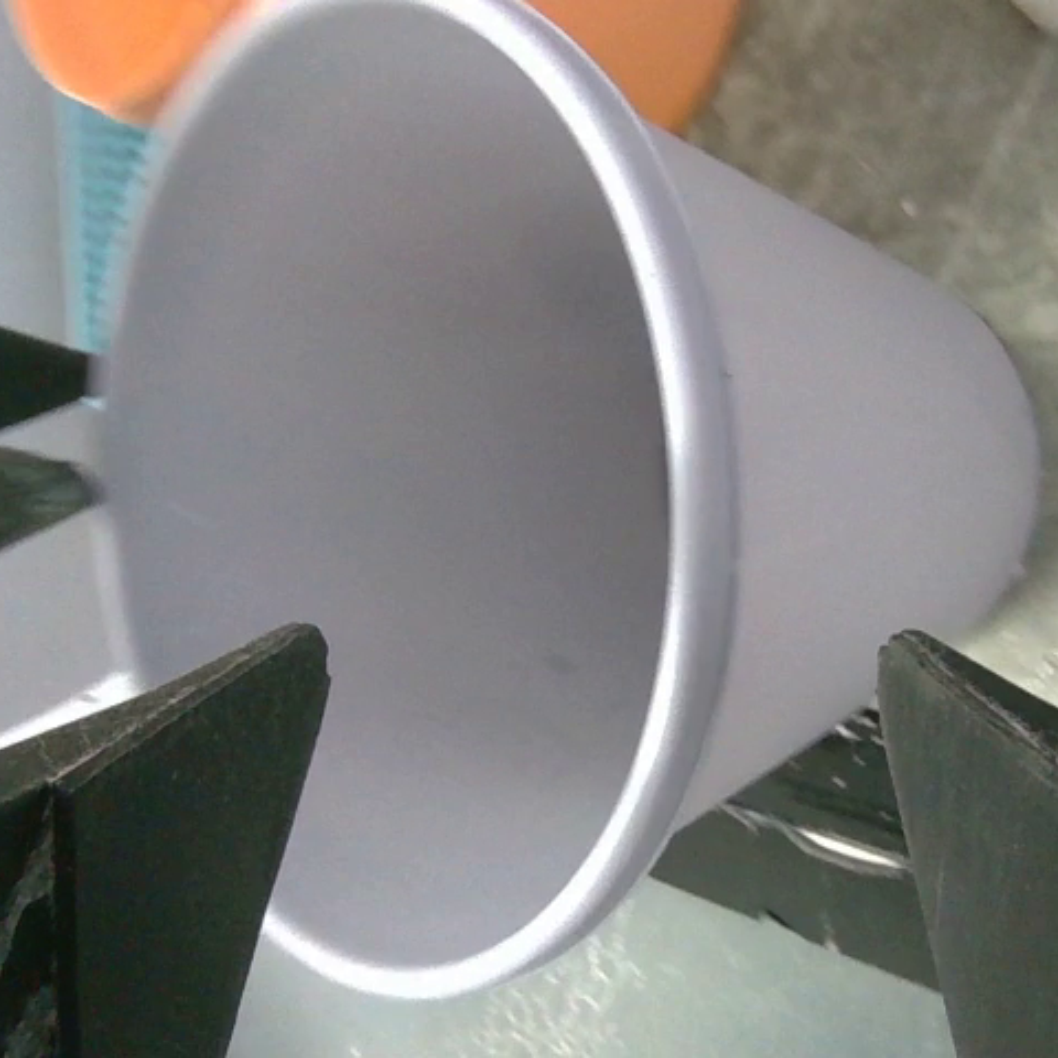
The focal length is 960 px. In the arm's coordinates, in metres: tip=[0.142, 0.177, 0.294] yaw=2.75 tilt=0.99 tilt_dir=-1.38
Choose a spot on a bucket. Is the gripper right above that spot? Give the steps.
Bucket: pixel (554, 424)
Where the gripper would land: (676, 626)
Offset right in the picture ≈ -0.182 m
Offset up in the picture ≈ 0.036 m
Picture right, in the arm's axes = (cos(yaw), sin(yaw)) = (cos(2.75), sin(2.75)) = (-0.924, 0.382)
Picture up, in the arm's axes = (-sin(yaw), cos(yaw)) = (-0.382, -0.924)
Move = offset right · picture right + offset up · picture up = -0.182 · (-0.924, 0.382) + 0.036 · (-0.382, -0.924) = (0.154, -0.103) m
Goal = tip + move = (0.142, 0.177) + (0.154, -0.103) = (0.296, 0.074) m
Distance to move = √(0.154² + (-0.103)²) = 0.185 m
Lined up (within 0.02 m)? 0.185 ≥ 0.02, so no
